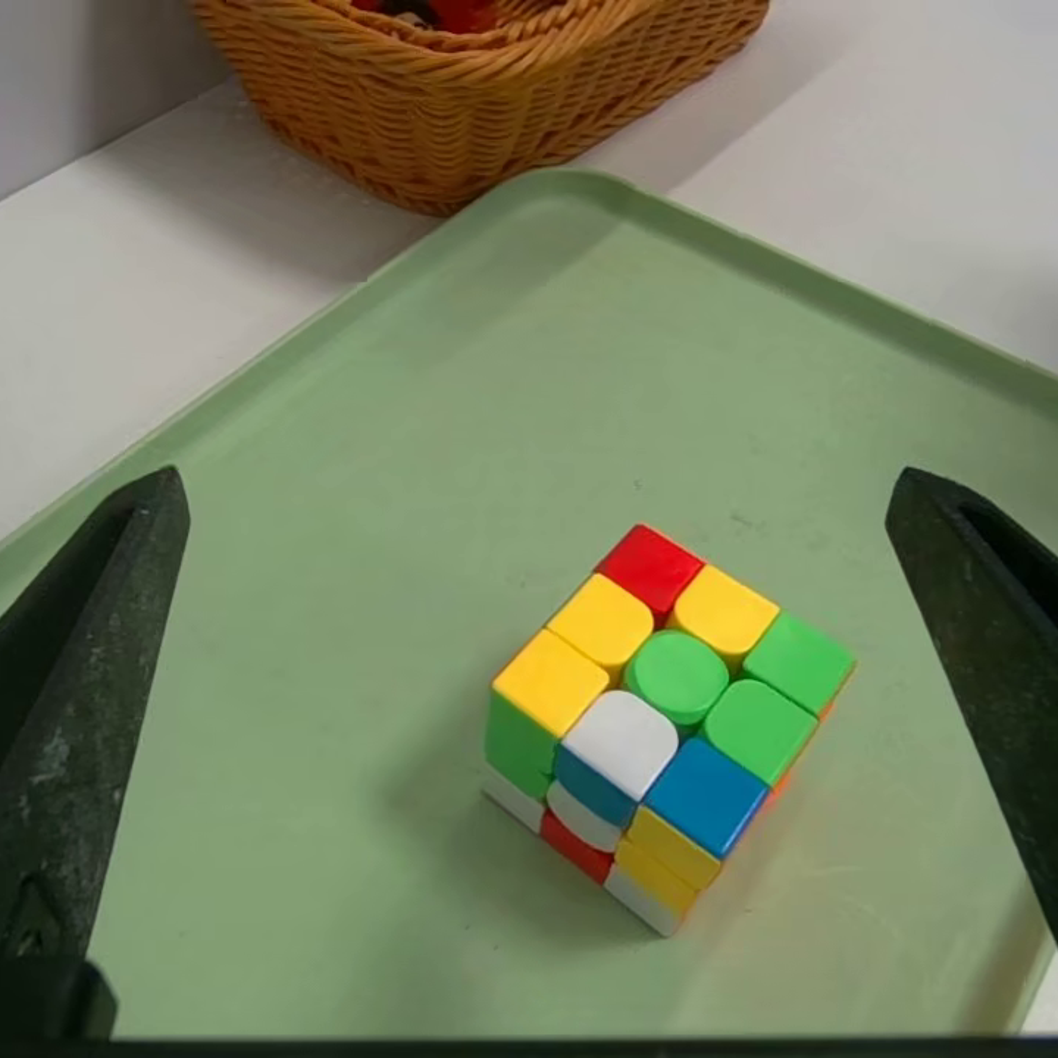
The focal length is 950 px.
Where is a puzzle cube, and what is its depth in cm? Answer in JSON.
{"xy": [660, 703], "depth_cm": 18.7}
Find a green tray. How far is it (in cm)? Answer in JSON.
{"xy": [595, 372], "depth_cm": 32.1}
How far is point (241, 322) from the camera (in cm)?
34.3
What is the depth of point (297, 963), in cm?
21.0
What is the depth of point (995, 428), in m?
0.303
